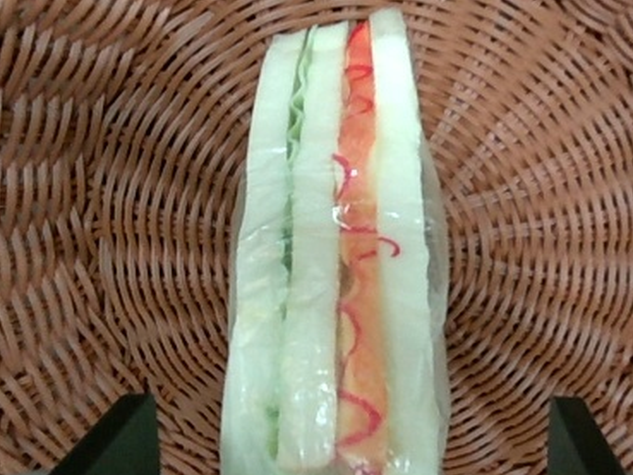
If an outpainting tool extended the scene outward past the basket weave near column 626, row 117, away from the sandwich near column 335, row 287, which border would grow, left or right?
right
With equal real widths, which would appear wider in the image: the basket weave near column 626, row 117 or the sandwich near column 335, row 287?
the sandwich
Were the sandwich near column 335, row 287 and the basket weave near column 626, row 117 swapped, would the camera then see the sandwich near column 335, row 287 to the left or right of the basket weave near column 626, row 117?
right
